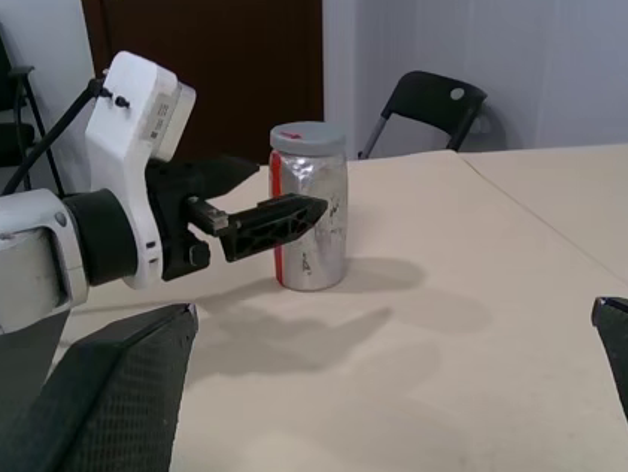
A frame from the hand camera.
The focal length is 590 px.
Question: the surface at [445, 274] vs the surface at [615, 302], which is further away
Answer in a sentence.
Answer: The surface at [445, 274], it's more distant.

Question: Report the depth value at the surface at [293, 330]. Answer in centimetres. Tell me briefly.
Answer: Roughly 36.5 centimeters from the viewpoint.

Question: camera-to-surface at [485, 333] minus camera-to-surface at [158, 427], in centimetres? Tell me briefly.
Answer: 27.2 centimeters behind.

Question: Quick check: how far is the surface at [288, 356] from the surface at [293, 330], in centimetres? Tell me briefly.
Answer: Estimated: 2.7 centimeters.

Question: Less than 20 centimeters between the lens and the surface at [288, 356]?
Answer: No.

